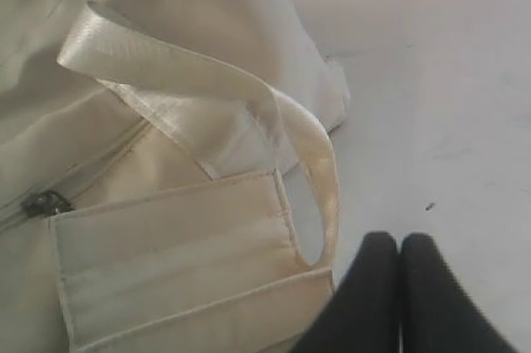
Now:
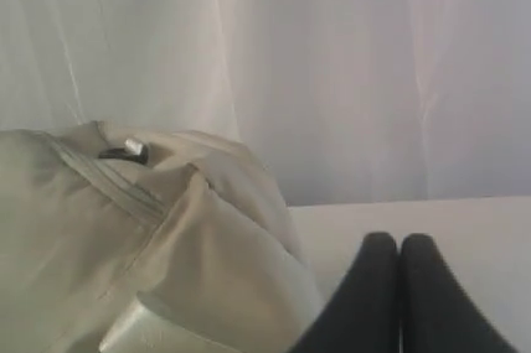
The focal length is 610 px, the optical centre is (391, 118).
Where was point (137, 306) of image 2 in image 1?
[91, 15]
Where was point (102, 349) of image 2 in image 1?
[61, 62]
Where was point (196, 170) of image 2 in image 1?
out of view
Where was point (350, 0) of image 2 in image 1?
out of view
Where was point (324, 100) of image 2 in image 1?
out of view
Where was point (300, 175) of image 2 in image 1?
out of view
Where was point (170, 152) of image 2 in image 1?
out of view
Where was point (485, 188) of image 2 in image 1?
out of view
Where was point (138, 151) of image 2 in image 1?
out of view
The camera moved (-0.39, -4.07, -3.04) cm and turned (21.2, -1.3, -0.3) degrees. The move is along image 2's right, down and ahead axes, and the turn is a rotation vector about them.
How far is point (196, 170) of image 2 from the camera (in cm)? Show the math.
In image 1: out of view, so can't triangulate
Estimated depth ≈ 39.8 cm
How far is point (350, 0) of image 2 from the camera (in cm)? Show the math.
In image 1: out of view, so can't triangulate
Estimated depth ≈ 70.0 cm
